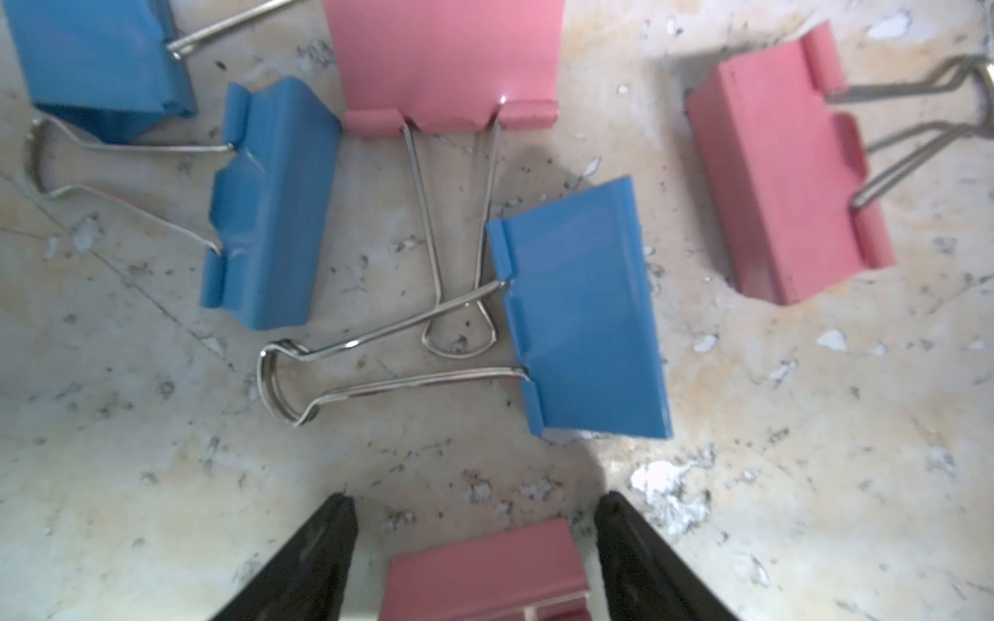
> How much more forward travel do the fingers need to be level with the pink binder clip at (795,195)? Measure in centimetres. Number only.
1.5
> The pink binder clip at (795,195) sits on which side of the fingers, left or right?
right
